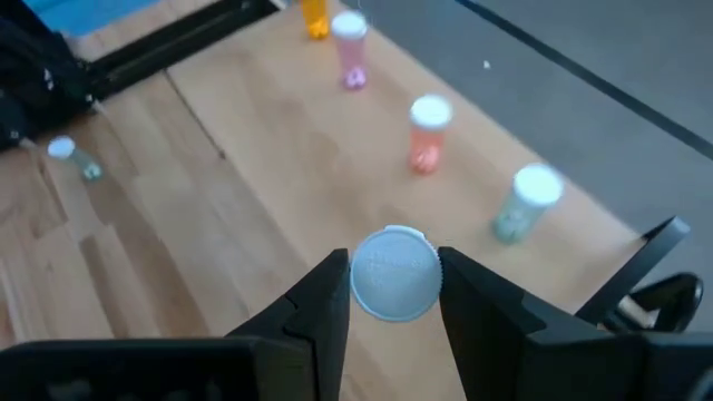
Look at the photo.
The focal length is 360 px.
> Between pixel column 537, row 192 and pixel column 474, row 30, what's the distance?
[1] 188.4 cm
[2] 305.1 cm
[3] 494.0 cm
1
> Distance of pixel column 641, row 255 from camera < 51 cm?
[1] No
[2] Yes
2
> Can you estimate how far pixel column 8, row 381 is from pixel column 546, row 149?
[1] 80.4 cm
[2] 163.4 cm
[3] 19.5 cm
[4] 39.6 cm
2
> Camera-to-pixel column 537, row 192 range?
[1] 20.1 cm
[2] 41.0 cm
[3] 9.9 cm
1
